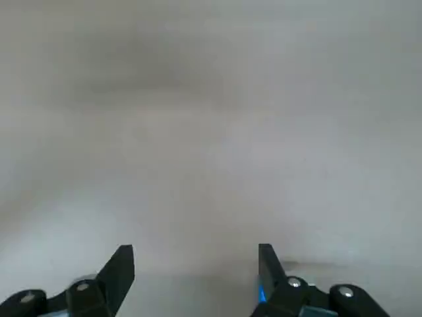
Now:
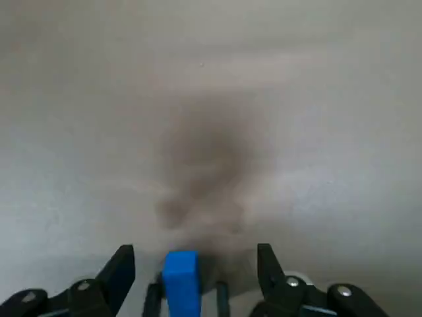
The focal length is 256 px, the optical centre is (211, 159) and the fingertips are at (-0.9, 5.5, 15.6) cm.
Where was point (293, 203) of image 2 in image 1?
[344, 251]
